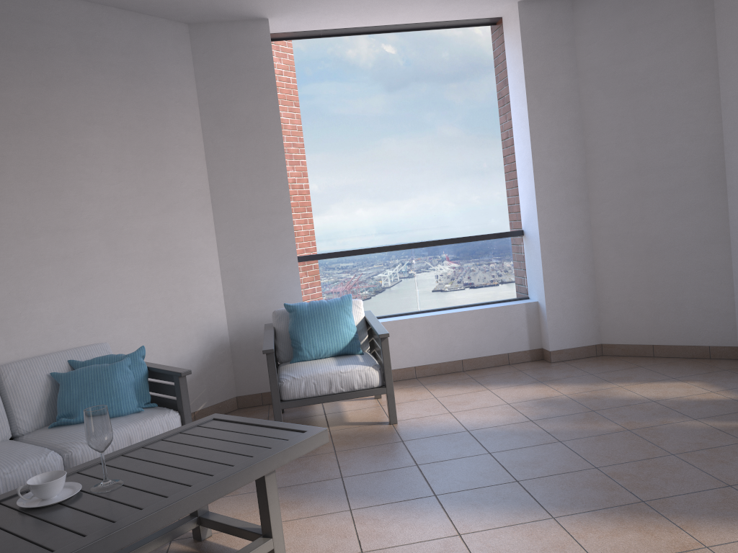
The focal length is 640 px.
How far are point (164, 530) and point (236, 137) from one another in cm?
299

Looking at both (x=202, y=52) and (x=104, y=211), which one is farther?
(x=202, y=52)

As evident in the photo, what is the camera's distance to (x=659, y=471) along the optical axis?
116 inches

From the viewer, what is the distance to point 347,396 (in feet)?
13.3

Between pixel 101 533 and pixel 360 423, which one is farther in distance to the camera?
pixel 360 423

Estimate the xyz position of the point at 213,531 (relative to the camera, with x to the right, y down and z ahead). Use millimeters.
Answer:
(-694, 1142, 2857)

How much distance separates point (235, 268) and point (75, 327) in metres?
1.27

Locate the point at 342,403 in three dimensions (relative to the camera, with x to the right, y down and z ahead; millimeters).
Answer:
(-195, 942, 4731)

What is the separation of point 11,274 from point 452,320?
3.19 m

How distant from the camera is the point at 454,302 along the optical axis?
546cm

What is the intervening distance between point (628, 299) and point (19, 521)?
14.7 feet

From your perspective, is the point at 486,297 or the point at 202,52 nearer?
the point at 202,52

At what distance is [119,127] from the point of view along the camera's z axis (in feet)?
13.8

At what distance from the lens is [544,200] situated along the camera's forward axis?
5.15 meters

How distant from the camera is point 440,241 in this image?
539cm

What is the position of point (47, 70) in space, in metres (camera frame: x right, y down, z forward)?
(-1.94, -1.24, 3.85)

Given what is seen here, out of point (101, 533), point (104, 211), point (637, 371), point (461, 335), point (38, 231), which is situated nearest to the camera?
point (101, 533)

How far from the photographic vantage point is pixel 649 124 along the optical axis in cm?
486

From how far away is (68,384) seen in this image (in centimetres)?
346

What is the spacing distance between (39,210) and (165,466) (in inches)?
83.7

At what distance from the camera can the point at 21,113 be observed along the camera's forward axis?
146 inches

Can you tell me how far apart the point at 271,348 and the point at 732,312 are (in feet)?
11.0

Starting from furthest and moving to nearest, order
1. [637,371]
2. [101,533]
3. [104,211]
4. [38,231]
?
1. [637,371]
2. [104,211]
3. [38,231]
4. [101,533]
